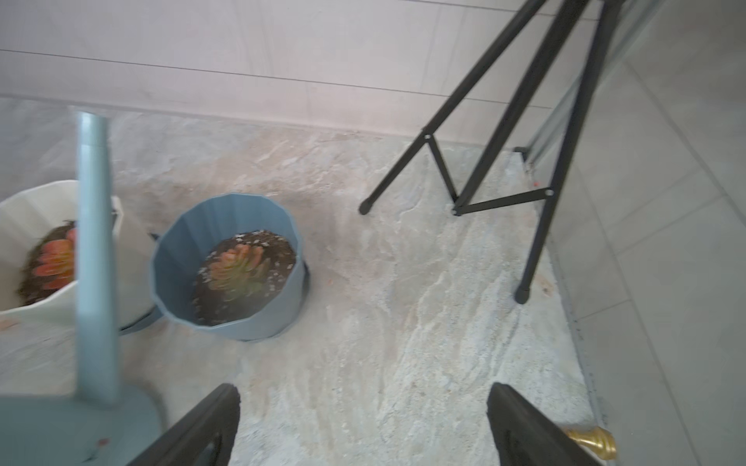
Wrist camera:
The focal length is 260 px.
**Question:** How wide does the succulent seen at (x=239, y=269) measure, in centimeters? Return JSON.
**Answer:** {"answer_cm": 7.1}

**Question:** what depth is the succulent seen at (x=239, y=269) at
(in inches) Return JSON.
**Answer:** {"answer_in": 11.3}

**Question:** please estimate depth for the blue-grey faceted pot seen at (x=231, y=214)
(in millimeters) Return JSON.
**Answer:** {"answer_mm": 315}

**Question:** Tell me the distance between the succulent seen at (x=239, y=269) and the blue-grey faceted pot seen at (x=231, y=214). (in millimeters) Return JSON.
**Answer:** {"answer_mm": 70}

